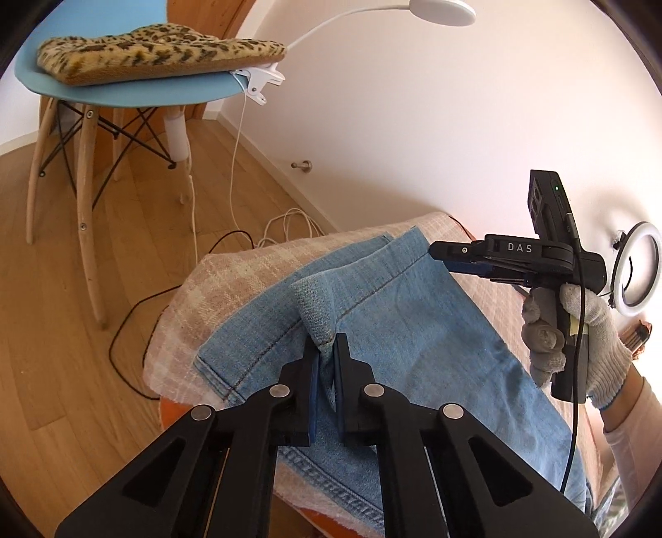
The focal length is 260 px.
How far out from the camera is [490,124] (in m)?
0.457

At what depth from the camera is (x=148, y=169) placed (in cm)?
63.5

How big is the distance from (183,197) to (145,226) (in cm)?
12.6

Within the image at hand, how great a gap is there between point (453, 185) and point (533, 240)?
1.601ft

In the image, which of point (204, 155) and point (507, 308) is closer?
point (507, 308)

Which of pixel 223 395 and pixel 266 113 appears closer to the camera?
pixel 223 395

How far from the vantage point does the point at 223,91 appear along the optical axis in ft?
0.914

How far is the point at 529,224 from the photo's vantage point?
0.480 meters

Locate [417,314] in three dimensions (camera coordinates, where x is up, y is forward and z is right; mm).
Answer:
(-31, 197, 74)

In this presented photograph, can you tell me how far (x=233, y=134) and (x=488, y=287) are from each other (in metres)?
1.212

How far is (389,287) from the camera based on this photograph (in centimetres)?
20.0

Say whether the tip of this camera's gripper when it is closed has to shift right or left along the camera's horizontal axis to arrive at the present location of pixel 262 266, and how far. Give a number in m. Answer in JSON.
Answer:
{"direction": "left", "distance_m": 0.044}

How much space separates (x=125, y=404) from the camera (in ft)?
0.972

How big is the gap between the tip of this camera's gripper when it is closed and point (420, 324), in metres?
0.097

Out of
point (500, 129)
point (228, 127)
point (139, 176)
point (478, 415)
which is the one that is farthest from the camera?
point (228, 127)

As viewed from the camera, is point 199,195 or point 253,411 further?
point 199,195

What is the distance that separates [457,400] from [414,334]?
0.063 metres

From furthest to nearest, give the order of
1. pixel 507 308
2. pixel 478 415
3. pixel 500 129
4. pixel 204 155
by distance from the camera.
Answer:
pixel 204 155 → pixel 500 129 → pixel 507 308 → pixel 478 415

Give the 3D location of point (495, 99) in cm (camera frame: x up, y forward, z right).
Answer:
(44.4, 41.8, 42.3)

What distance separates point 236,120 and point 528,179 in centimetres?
120.3

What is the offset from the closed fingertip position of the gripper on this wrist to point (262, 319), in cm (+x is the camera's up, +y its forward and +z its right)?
(1.1, 0.9, -3.5)

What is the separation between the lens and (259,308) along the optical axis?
0.143 meters

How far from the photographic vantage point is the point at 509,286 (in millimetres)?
453

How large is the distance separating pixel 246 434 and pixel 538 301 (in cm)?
25.9

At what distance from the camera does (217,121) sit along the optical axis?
42.33 inches

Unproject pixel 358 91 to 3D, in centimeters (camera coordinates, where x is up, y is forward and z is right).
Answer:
(57.5, 63.8, 9.8)

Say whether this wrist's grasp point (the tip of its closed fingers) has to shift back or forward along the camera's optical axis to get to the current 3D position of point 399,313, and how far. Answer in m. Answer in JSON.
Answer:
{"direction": "forward", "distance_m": 0.058}
